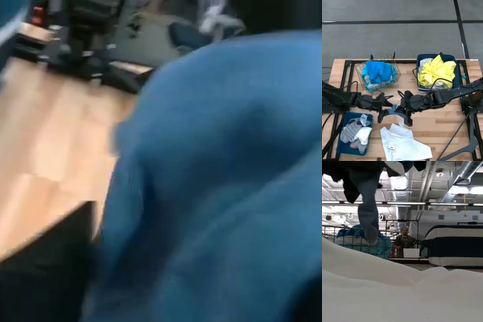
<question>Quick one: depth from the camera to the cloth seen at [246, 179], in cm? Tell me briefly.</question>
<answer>Looks like 7.8cm.</answer>
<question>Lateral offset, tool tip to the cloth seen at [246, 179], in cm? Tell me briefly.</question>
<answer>Looks like 2.3cm right.</answer>
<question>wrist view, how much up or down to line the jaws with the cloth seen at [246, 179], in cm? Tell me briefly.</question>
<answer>Just 2.5cm up.</answer>
